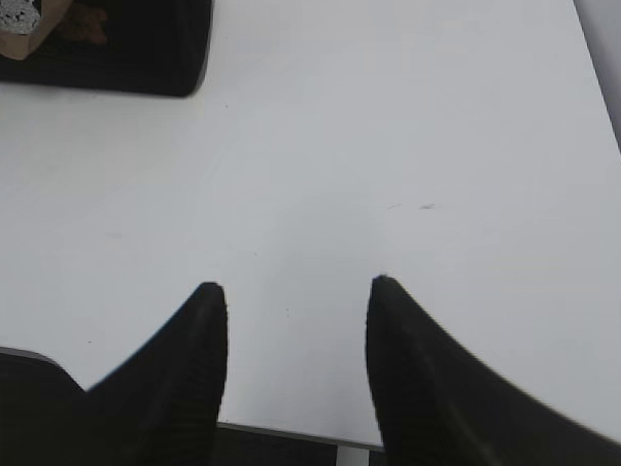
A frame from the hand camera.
Can you tell how far the spot at pixel (493, 87) is from the camera? Answer: about 48.2cm
Depth estimate for the spot at pixel (277, 373), please. Answer: about 31.8cm
Please report the distance between the lens and the spot at pixel (123, 102). Answer: about 42.8cm
Farther one, the spot at pixel (73, 100) or the spot at pixel (264, 290)? Answer: the spot at pixel (73, 100)
Give the 3D distance separating the spot at pixel (277, 373) and the spot at pixel (264, 290). Answer: about 5.8cm
Tell me if the spot at pixel (273, 74) is beyond 100cm from the camera. Return a boolean. Answer: false
In this picture, how far from the camera is the spot at pixel (332, 32)? Answer: about 50.5cm
How far is the spot at pixel (123, 102) away from the spot at pixel (493, 87)? Answer: about 34.0cm
